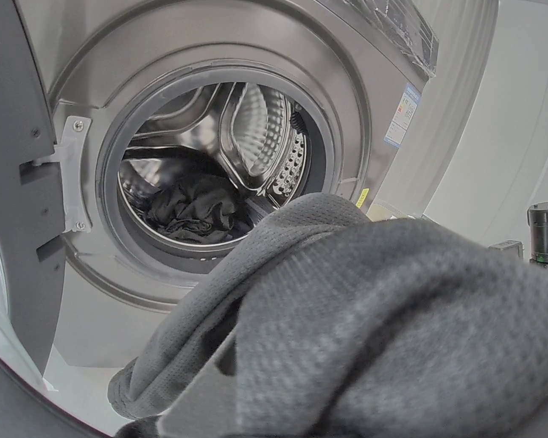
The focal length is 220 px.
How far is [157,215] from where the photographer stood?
0.418 metres

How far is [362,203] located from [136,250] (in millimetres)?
374

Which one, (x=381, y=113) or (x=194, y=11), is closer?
(x=194, y=11)

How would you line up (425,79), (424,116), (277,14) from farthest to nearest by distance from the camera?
1. (424,116)
2. (425,79)
3. (277,14)

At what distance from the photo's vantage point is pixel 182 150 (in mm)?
470

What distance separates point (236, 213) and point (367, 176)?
0.842 feet

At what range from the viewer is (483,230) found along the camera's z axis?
1.664m

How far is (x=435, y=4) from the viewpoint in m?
0.691

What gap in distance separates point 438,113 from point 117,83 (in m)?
1.921

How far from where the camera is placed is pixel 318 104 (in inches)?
9.50

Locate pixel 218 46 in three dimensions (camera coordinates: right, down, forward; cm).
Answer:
(-5.5, -15.8, 16.3)

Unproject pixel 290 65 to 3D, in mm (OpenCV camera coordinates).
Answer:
(17, -167, 202)

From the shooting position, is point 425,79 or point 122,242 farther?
point 425,79

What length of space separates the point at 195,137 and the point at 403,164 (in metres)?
1.455

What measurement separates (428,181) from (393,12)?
2.095 m

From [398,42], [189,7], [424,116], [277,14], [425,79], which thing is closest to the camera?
[189,7]

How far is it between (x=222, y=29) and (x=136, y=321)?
423mm

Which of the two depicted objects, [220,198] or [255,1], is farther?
[220,198]

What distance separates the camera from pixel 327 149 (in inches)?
11.38

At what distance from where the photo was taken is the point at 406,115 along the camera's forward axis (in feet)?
1.047

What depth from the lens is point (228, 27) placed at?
154 millimetres

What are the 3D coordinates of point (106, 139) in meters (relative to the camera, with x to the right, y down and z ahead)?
(-0.159, -0.068, 0.168)

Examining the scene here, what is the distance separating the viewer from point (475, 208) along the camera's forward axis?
1705 millimetres
